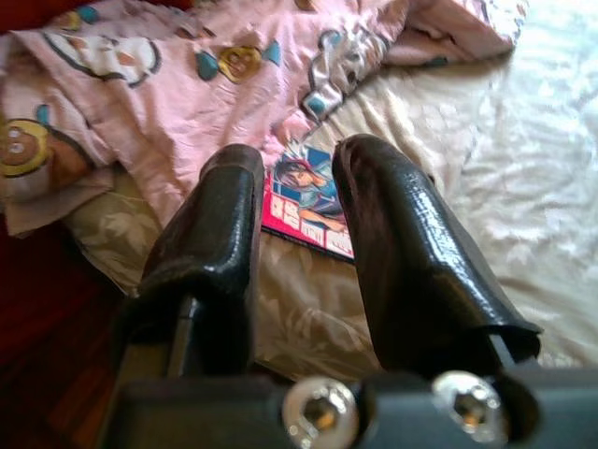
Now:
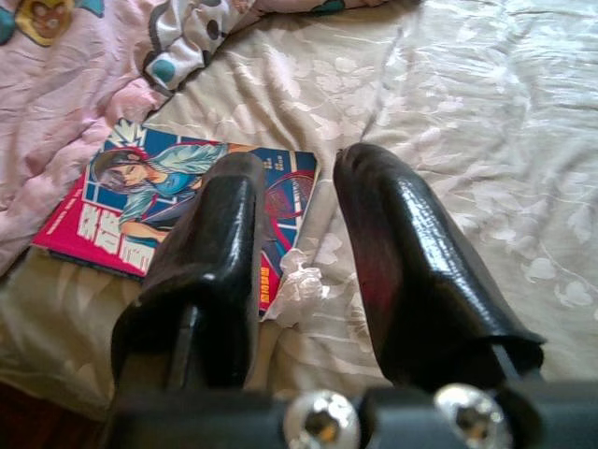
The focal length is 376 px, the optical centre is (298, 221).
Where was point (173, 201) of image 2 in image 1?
[332, 199]
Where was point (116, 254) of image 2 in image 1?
[299, 230]
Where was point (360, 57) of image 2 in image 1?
[458, 105]
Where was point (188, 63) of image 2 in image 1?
[333, 101]
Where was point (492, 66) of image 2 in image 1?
[566, 120]
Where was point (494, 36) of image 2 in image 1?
[569, 95]
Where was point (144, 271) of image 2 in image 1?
[319, 242]
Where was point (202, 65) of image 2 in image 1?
[341, 102]
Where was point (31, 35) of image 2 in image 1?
[227, 75]
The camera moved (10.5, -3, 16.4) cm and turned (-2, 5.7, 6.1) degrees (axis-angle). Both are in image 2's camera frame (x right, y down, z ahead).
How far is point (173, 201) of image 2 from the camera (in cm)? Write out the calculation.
In image 1: (332, 199)
Lens distortion: small
Corrected for the turn = (332, 199) rotated by (2, -5.7, -6.1) degrees = (291, 184)
Shift in x = 291 - 173 = 118 px
Pixels from centre = 291 - 298 = -7 px
Depth = (focal length * move right - pixels from centre * move ahead) / shift = (376 * 10.5 - (-7) * 16.4) / 118 = (3948 - (-114.8)) / 118 = 4062.8 / 118 = 34.4 cm
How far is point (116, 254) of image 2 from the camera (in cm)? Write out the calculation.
In image 1: (299, 230)
Lens distortion: small
Corrected for the turn = (299, 230) rotated by (2, -5.7, -6.1) degrees = (262, 219)
Shift in x = 262 - 116 = 146 px
Pixels from centre = 262 - 298 = -36 px
Depth = (focal length * move right - pixels from centre * move ahead) / shift = (376 * 10.5 - (-36) * 16.4) / 146 = (3948 - (-590.4)) / 146 = 4538.4 / 146 = 31.1 cm
